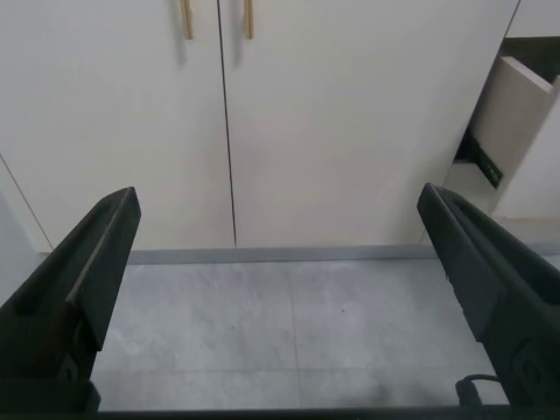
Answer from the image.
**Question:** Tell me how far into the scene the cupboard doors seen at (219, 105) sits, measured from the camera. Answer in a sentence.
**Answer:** Seen from the camera, the cupboard doors seen at (219, 105) lies at a depth of 59.9 centimeters.

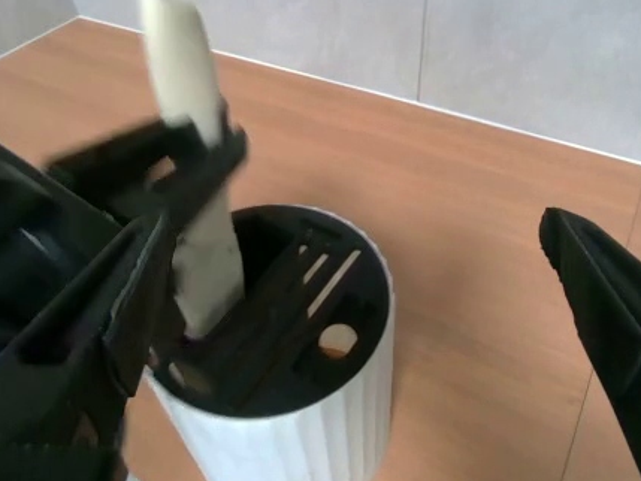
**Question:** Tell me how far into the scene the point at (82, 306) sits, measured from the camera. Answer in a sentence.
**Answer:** Seen from the camera, the point at (82, 306) lies at a depth of 9.7 centimeters.

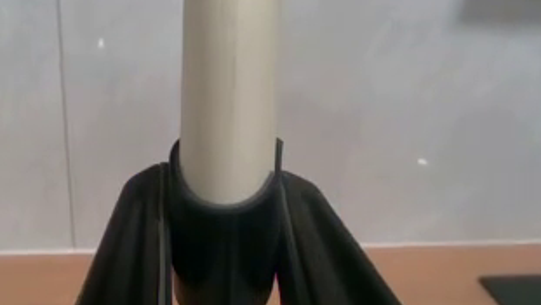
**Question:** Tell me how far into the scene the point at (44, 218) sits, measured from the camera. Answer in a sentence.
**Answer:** Seen from the camera, the point at (44, 218) lies at a depth of 65.1 centimeters.

